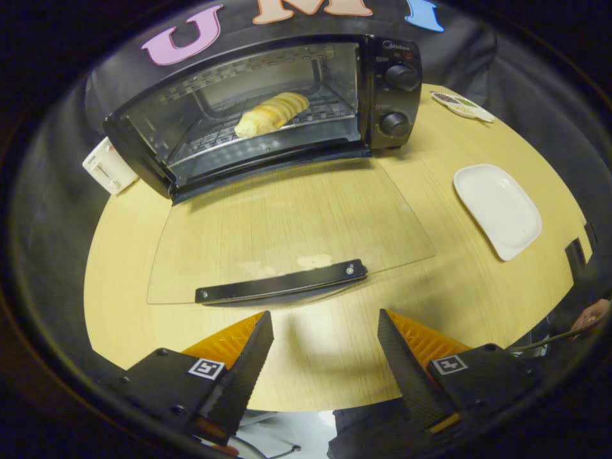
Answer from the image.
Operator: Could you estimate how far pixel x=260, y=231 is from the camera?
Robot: 22.6 cm from the camera.
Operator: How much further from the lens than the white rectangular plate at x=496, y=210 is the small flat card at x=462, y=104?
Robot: Roughly 15.6 cm.
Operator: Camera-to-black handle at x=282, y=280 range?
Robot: Approximately 16.9 cm.
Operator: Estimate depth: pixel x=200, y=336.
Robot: I'd say 17.3 cm.
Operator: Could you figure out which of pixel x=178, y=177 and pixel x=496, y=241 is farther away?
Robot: Pixel x=178, y=177 is more distant.
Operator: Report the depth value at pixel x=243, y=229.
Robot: Looks like 23.2 cm.
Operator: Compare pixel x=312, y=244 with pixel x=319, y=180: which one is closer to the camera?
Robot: Looks like pixel x=312, y=244.
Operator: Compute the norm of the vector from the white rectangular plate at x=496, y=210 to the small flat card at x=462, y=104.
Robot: 43.1 cm or so.
